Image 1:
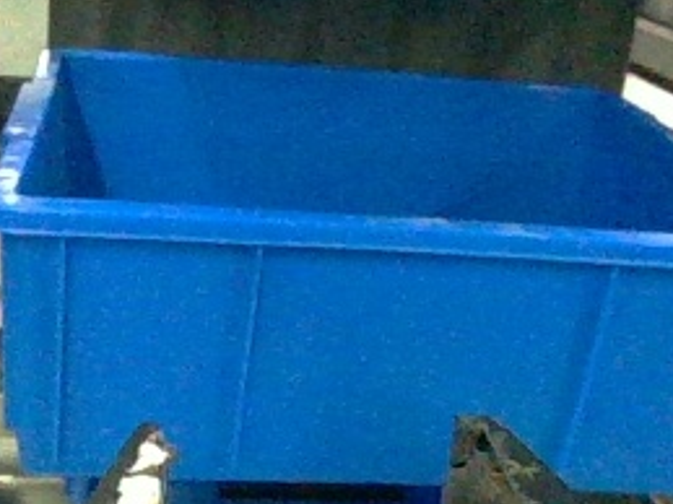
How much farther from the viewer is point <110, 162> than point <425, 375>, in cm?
25.3 centimetres
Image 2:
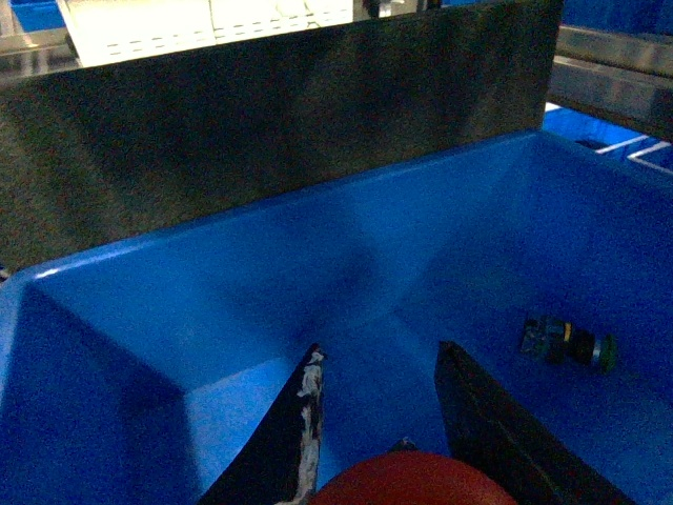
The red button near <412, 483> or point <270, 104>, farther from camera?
point <270, 104>
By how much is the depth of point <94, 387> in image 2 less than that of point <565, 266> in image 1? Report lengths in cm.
22.3 centimetres
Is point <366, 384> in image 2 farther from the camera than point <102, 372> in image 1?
no
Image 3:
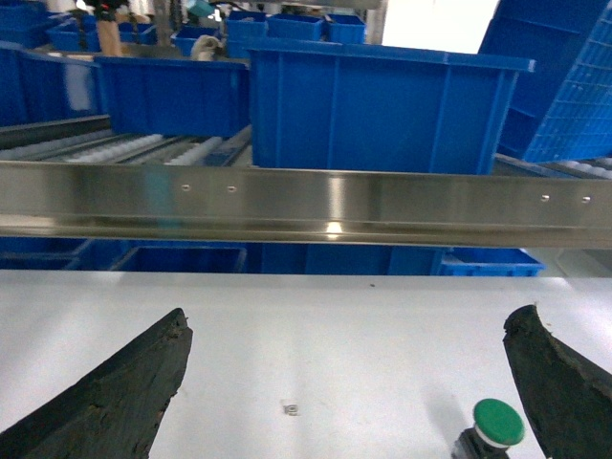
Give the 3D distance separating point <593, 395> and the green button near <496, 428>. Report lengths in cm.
26.6 centimetres
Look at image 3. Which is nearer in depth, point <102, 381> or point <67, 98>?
point <102, 381>
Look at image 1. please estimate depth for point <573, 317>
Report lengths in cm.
55.6 centimetres
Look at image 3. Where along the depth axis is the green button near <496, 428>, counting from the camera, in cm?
29.4 centimetres
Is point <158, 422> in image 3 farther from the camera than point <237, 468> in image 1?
no
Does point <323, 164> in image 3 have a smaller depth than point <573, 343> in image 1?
yes
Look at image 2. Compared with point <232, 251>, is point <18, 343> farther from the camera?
no
